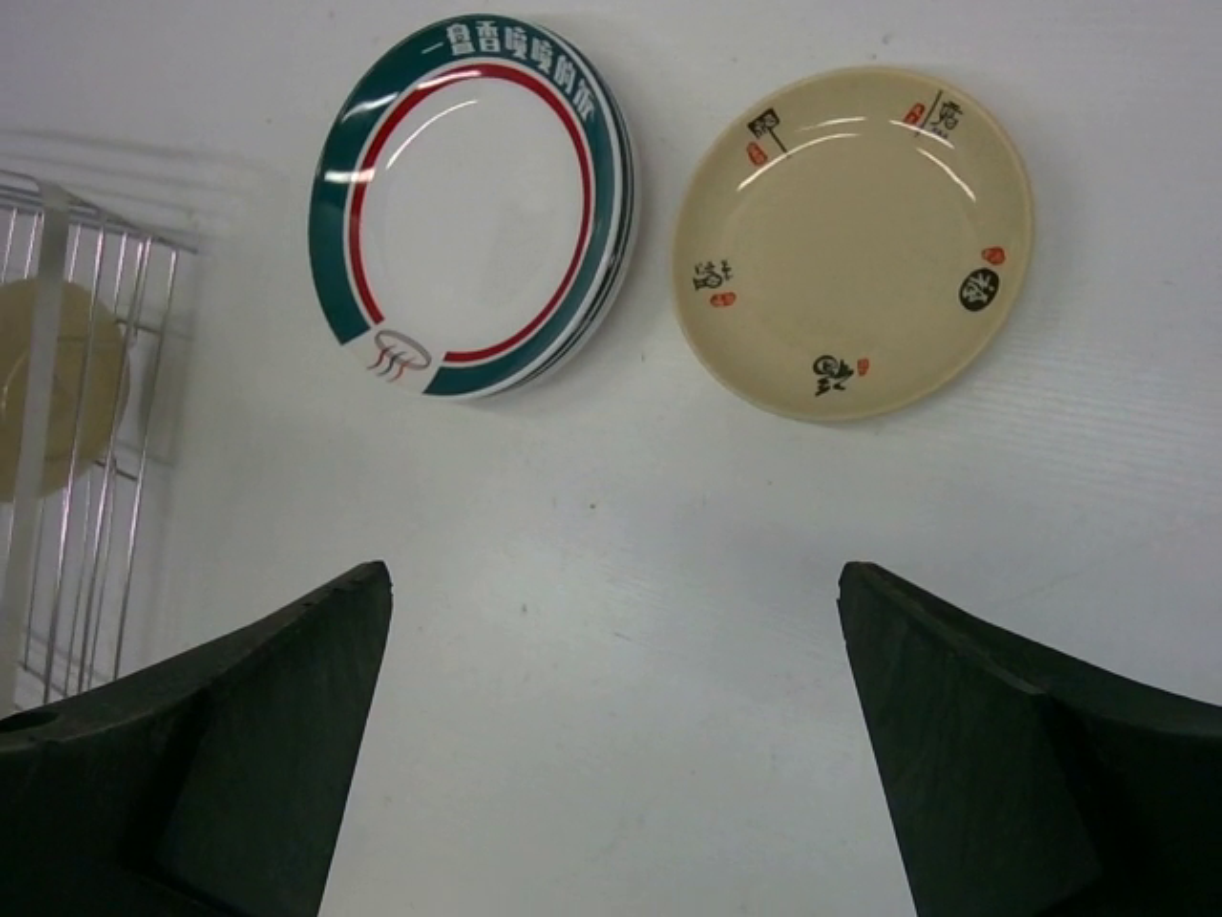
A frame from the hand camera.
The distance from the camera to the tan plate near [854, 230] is thirty-four centimetres.
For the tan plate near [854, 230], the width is fifteen centimetres.
